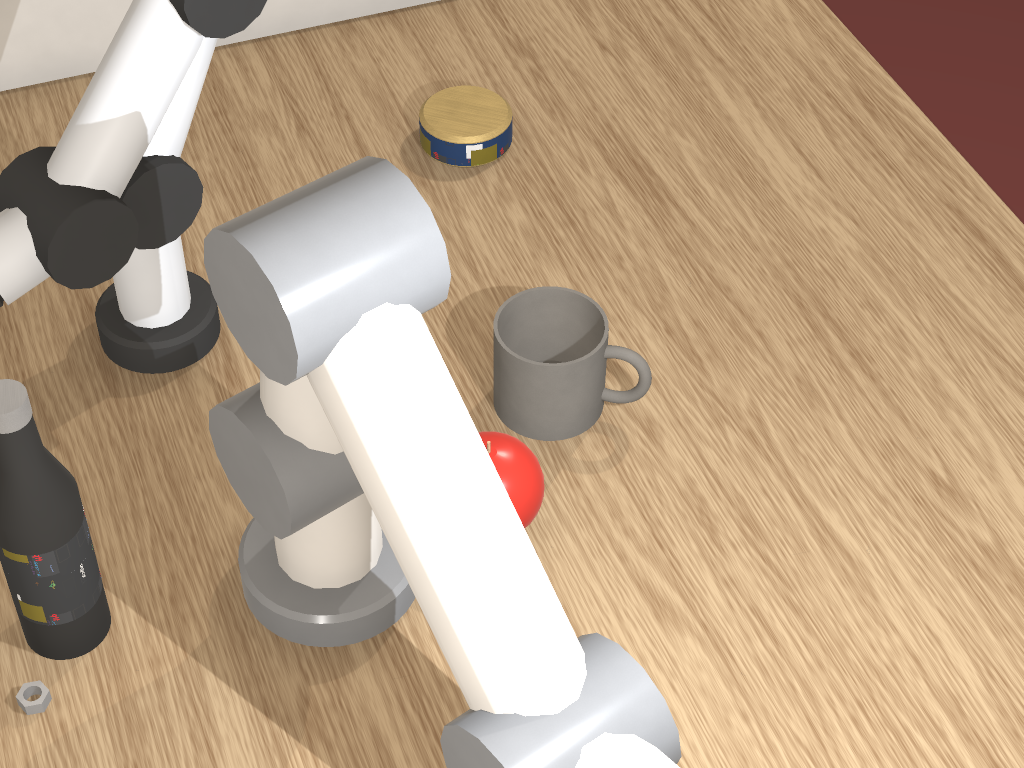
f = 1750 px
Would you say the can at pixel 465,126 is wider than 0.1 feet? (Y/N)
Y
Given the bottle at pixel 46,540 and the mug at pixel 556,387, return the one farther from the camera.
The mug
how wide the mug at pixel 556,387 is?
~0.3 feet
